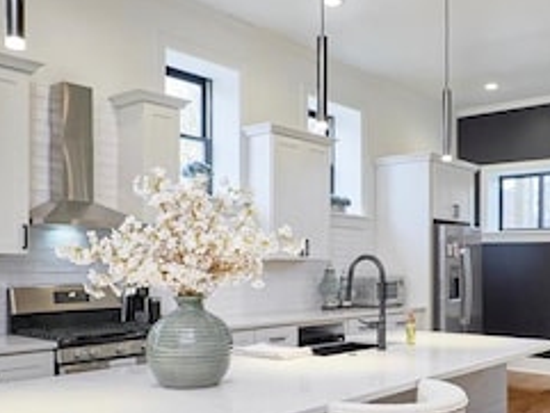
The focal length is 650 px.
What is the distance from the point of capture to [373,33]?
5.44m

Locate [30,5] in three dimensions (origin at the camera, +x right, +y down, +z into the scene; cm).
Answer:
(-140, -115, 413)

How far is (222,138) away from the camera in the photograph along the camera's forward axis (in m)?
5.33

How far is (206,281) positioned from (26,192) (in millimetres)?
2115

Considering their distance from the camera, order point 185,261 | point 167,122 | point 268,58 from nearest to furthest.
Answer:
point 185,261
point 167,122
point 268,58

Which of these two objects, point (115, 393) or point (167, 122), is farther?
point (167, 122)

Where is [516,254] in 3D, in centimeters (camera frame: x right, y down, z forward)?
(277, 55, 714)

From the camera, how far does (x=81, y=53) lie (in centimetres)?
436

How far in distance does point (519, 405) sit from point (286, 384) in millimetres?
4120

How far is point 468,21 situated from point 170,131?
2.47 meters

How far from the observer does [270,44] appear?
5573 millimetres

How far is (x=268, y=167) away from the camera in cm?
507

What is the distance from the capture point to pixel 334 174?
6.43 metres

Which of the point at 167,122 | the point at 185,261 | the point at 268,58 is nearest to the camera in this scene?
the point at 185,261

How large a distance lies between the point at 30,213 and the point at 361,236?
3.36m

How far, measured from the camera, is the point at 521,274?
708 centimetres

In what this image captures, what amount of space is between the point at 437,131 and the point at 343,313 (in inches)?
125

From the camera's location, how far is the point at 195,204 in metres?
2.00

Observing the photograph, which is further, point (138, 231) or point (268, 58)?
point (268, 58)

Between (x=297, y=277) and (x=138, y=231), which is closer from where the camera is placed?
(x=138, y=231)

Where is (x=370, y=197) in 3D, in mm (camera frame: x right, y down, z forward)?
(984, -72, 6481)

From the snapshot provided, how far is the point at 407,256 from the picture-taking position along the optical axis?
20.5 ft

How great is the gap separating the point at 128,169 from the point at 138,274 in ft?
8.34
